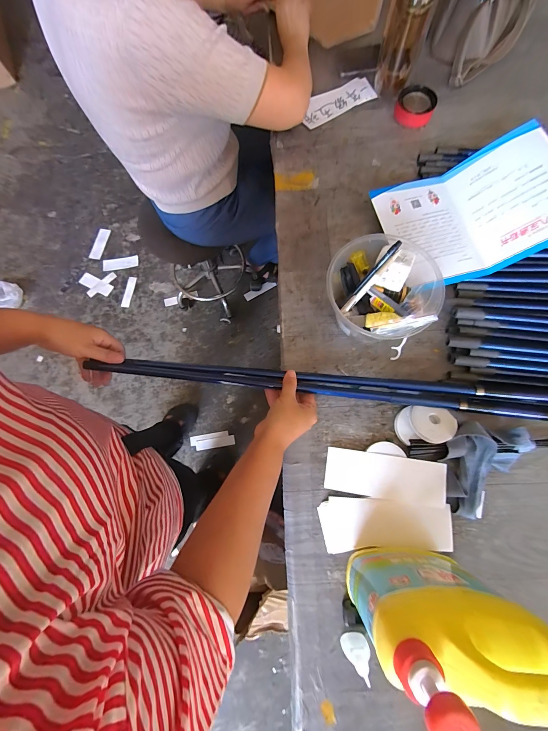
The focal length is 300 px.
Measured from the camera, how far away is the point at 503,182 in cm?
50.4

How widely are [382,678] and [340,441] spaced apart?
29.9cm

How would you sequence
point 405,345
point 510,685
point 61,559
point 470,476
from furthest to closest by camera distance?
point 405,345
point 470,476
point 510,685
point 61,559

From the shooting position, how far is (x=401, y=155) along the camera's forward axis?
2.006ft

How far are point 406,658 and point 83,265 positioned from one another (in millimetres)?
1803

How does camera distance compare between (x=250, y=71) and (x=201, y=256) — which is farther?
(x=201, y=256)

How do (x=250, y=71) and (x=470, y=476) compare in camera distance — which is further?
(x=250, y=71)

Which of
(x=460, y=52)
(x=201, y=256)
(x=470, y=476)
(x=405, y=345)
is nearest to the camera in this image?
(x=470, y=476)

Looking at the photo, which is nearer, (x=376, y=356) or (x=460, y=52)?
(x=376, y=356)

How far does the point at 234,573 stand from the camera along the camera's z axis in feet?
1.038

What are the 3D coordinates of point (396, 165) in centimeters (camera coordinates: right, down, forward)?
(24.7, -40.2, 60.9)

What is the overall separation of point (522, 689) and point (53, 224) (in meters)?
2.131

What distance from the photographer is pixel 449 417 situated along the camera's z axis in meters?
0.451

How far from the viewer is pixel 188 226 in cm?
83.5

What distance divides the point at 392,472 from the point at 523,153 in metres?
0.550

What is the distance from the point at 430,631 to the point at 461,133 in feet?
2.738

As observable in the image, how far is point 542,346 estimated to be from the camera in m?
0.485

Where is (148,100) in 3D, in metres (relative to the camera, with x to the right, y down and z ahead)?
(-0.217, -0.457, 0.523)

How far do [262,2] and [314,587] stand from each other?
118.5cm

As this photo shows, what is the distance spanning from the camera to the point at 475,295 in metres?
0.520

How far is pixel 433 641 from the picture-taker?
24.6cm

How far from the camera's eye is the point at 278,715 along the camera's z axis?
41.63 inches

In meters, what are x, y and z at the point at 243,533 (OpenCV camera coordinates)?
(-0.033, 0.186, 0.335)
